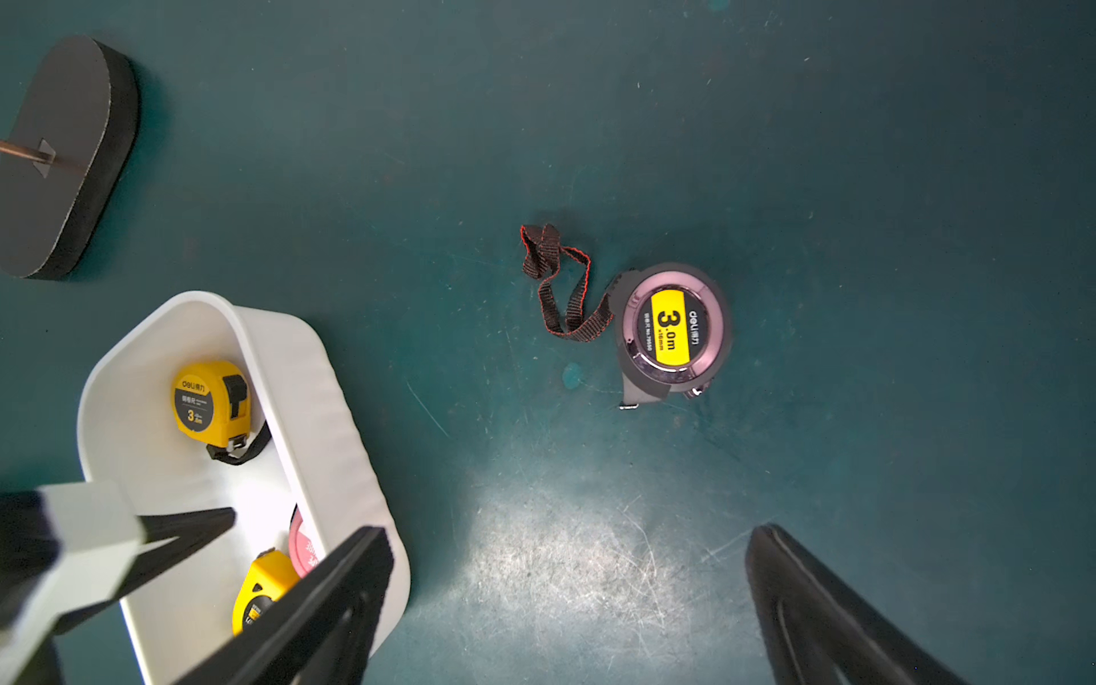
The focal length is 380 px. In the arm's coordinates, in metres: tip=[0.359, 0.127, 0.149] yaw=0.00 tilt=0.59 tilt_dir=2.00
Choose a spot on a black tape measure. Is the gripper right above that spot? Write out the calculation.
Black tape measure: pixel (668, 307)
Where the gripper would land: (621, 444)
Gap right in the image ≈ 0.027 m
Gap up in the image ≈ 0.071 m
Image right, in the arm's axes = (cos(yaw), sin(yaw)) = (cos(0.00), sin(0.00)) = (1.000, 0.000)
Image up, in the arm's axes = (-sin(yaw), cos(yaw)) = (0.000, 1.000)
Move = gap right · image right + gap up · image up = 0.027 · (1.000, 0.000) + 0.071 · (0.000, 1.000) = (0.027, 0.071) m
New position = tip + move = (0.359, 0.127) + (0.027, 0.071) = (0.386, 0.198) m
Distance to move = √(0.027² + 0.071²) = 0.076 m
Lined up (within 0.02 m)? 0.076 ≥ 0.02, so no
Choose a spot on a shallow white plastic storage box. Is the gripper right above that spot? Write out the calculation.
Shallow white plastic storage box: pixel (314, 469)
Where the gripper would land: (621, 444)
Gap right in the image ≈ -0.170 m
Gap up in the image ≈ -0.014 m
Image right, in the arm's axes = (cos(yaw), sin(yaw)) = (cos(0.00), sin(0.00)) = (1.000, 0.000)
Image up, in the arm's axes = (-sin(yaw), cos(yaw)) = (0.000, 1.000)
Move = gap right · image right + gap up · image up = -0.170 · (1.000, 0.000) + (-0.014) · (0.000, 1.000) = (-0.170, -0.014) m
New position = tip + move = (0.359, 0.127) + (-0.170, -0.014) = (0.189, 0.113) m
Distance to move = √((-0.170)² + (-0.014)²) = 0.171 m
Lined up (within 0.02 m)? 0.171 ≥ 0.02, so no
